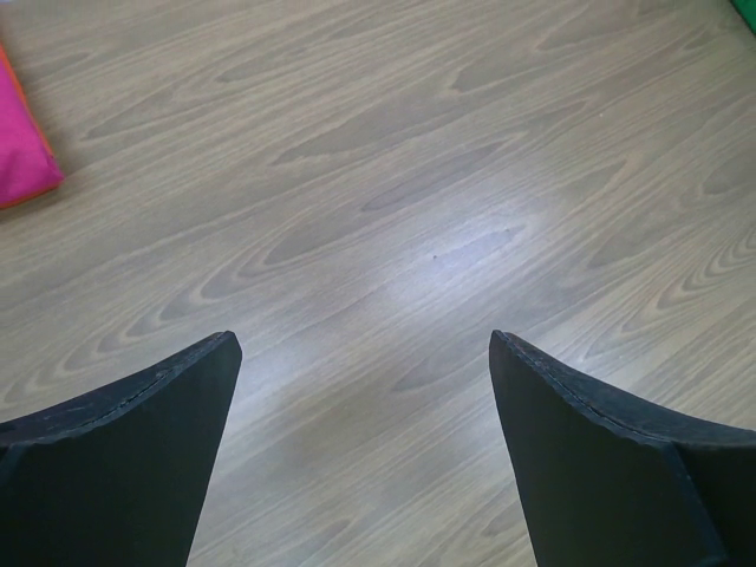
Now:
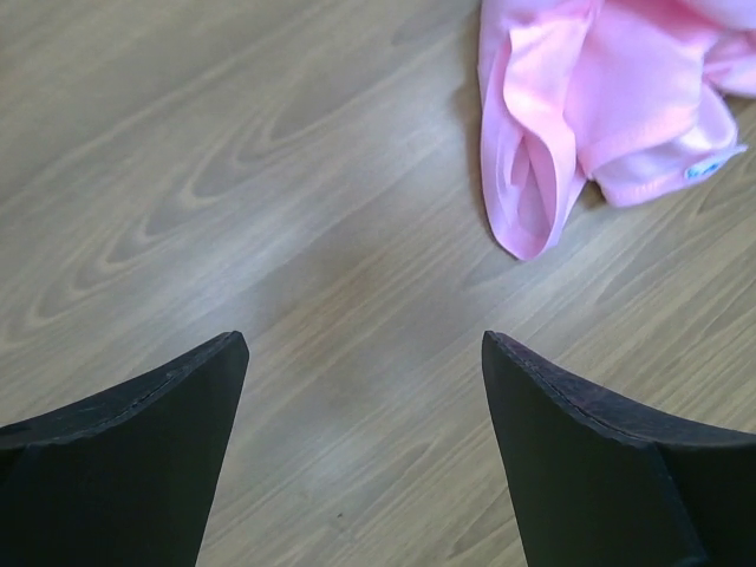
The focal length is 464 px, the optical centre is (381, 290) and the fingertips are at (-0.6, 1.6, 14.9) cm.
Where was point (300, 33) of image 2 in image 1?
[297, 197]
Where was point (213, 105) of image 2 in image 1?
[229, 235]
